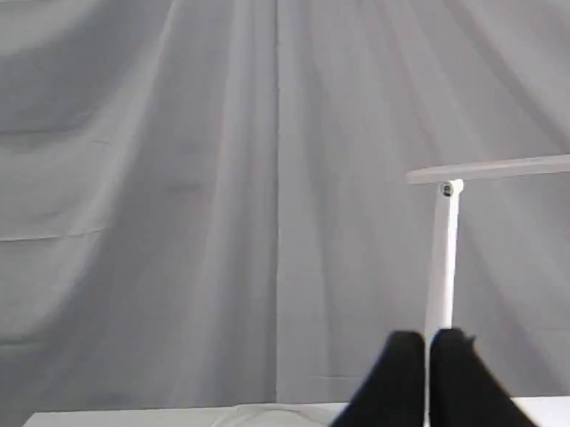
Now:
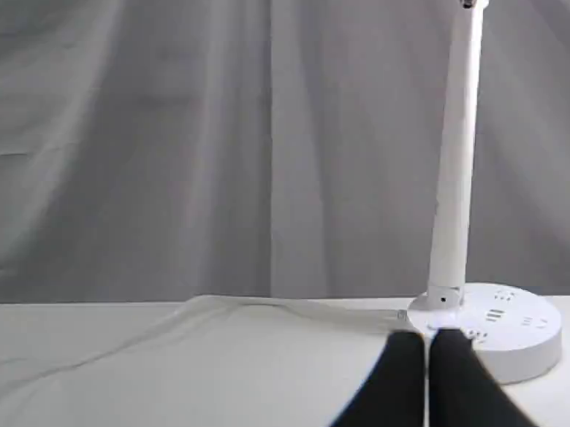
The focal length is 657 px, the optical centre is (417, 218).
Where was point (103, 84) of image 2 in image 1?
[126, 176]
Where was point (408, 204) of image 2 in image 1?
[400, 279]
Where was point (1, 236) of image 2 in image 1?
[29, 311]
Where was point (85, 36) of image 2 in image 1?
[110, 134]
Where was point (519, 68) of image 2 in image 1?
[499, 155]
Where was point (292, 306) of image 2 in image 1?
[306, 412]
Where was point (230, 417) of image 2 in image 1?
out of view
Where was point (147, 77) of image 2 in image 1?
[166, 169]
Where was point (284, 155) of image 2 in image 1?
[288, 237]
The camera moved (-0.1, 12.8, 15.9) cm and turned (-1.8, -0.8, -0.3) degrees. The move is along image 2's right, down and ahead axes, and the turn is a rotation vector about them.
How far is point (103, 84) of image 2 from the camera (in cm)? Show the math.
In image 1: (126, 176)
Lens distortion: small
Corrected for the turn = (126, 176) rotated by (1.8, 0.8, 0.3) degrees = (136, 154)
Parallax in y = 154 - 84 = 70 px
Pixels from centre = 154 - 218 = -64 px
Depth = (focal length * move down - pixels from centre * move ahead) / parallax = (657 * 12.8 - (-64) * 15.9) / 70 = (8409.6 - (-1017.6)) / 70 = 9427.2 / 70 = 134.7 cm
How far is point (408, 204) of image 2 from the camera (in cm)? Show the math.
In image 1: (400, 279)
Lens distortion: small
Corrected for the turn = (400, 279) rotated by (1.8, 0.8, 0.3) degrees = (409, 258)
Parallax in y = 258 - 204 = 54 px
Pixels from centre = 258 - 218 = 40 px
Depth = (focal length * move down - pixels from centre * move ahead) / parallax = (657 * 12.8 - 40 * 15.9) / 54 = (8409.6 - 636) / 54 = 7773.6 / 54 = 144.0 cm
